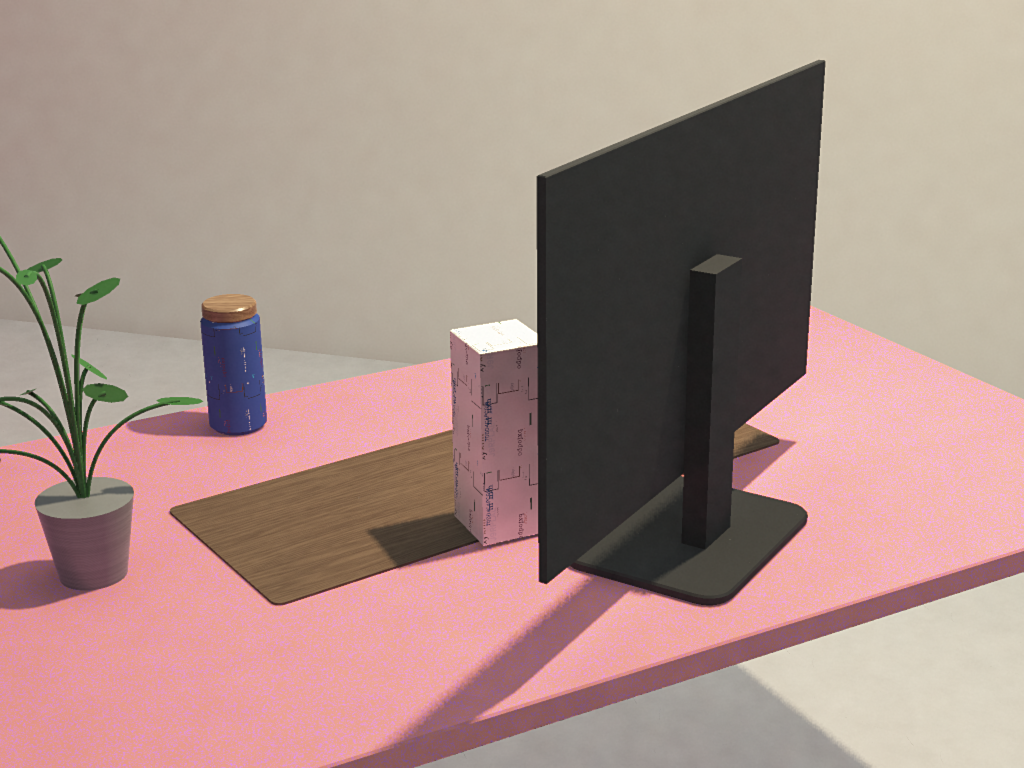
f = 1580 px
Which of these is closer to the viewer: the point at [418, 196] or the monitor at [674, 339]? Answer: monitor at [674, 339]
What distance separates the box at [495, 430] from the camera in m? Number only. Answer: 1.47
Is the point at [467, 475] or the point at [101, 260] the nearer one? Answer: point at [467, 475]
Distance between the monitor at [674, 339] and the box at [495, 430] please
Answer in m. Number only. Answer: 0.19
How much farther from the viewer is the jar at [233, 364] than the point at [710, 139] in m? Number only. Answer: 0.35
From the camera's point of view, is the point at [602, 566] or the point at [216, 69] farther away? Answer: point at [216, 69]
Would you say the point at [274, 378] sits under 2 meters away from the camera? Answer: No
